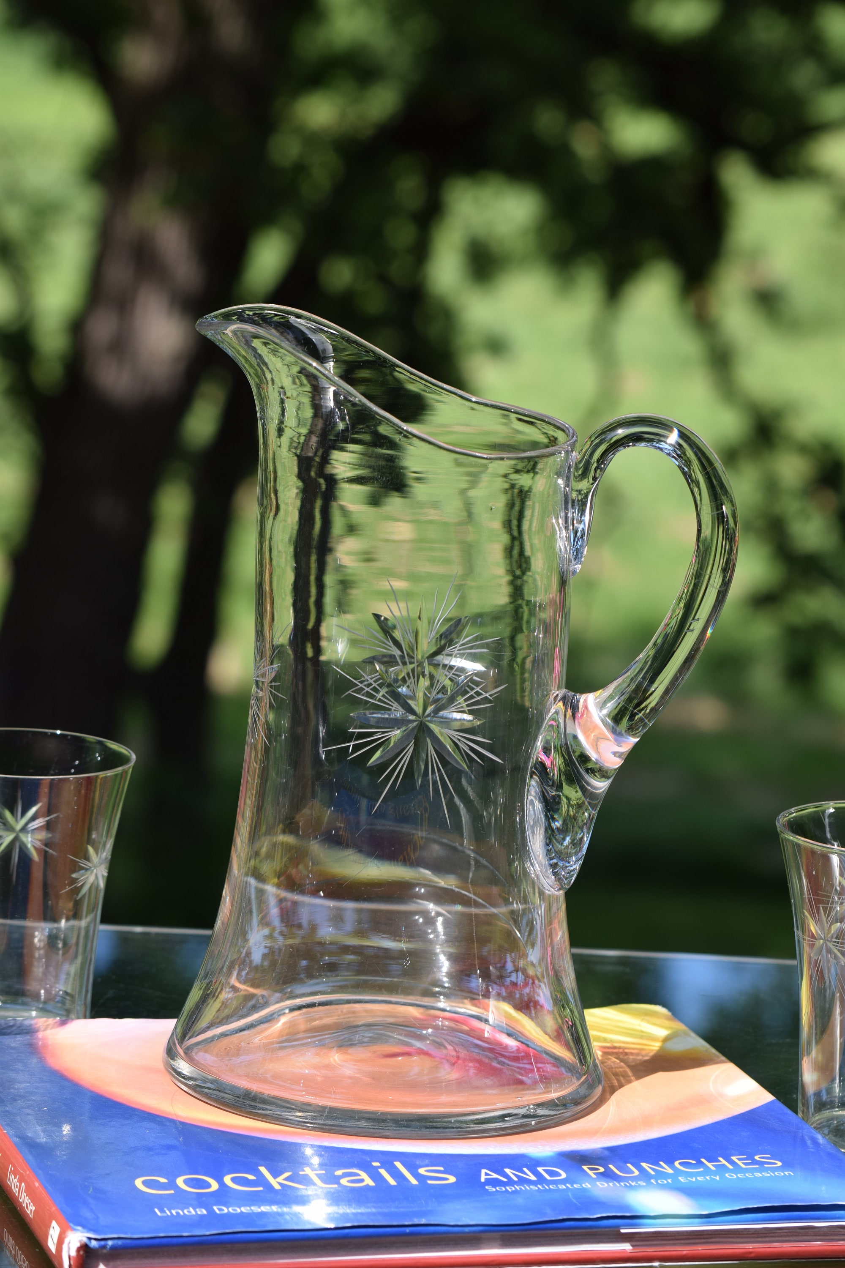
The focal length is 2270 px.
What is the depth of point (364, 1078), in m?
0.652
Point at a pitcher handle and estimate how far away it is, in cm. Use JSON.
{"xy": [655, 670], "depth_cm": 66.5}
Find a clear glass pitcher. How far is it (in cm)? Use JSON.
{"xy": [420, 750], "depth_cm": 66.4}
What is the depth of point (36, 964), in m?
0.734
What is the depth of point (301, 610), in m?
0.675
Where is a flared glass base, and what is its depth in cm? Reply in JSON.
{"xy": [383, 1069], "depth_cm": 65.8}
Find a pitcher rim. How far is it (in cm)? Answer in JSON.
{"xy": [345, 388], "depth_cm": 65.9}
